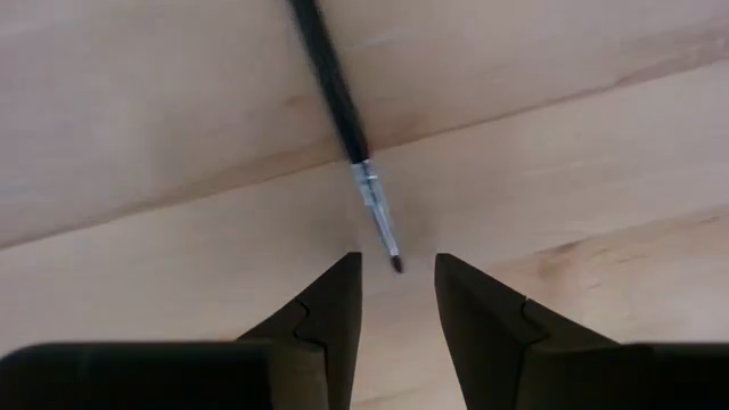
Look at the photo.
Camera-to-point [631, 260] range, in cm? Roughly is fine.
around 13cm

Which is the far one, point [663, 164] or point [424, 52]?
point [663, 164]

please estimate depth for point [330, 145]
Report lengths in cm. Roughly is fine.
around 10cm

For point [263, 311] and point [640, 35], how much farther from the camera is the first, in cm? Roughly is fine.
around 2cm

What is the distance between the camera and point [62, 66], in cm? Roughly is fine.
around 8cm

